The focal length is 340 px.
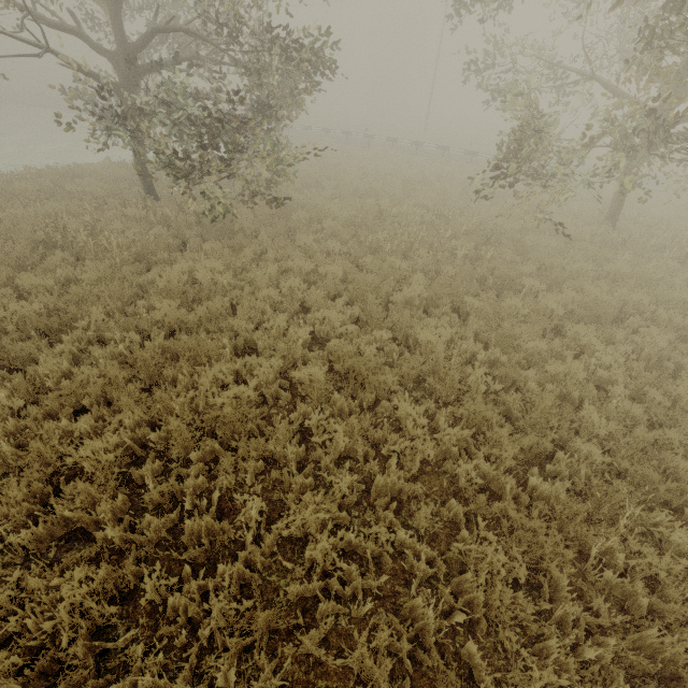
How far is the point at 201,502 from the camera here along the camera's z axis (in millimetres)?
3791

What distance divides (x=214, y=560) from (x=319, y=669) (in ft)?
4.55

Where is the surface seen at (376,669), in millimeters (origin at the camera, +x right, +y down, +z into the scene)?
(242, 2398, 2537)

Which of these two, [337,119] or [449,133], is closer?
[449,133]

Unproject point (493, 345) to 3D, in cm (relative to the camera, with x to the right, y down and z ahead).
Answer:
(280, 3, 642)

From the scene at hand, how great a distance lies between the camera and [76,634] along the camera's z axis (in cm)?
278

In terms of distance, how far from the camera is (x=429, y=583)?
3475mm

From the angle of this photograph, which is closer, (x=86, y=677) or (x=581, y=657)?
(x=86, y=677)

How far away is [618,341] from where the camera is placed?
268 inches

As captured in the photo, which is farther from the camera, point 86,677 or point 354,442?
point 354,442

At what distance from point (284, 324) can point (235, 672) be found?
457cm

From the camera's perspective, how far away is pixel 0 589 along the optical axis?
2.88 metres

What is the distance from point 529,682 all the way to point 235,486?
330 cm

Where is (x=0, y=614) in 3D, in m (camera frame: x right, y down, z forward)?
(-2.95, 2.32, 2.96)

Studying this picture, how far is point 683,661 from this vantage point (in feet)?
9.20

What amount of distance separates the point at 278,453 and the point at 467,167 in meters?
22.4

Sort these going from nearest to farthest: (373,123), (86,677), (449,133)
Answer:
(86,677) < (449,133) < (373,123)

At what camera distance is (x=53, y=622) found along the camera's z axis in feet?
8.82

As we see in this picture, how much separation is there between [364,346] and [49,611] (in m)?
5.00

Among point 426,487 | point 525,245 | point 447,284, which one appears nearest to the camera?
point 426,487

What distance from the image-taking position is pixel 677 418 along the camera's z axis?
17.4 ft

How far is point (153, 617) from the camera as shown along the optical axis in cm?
313
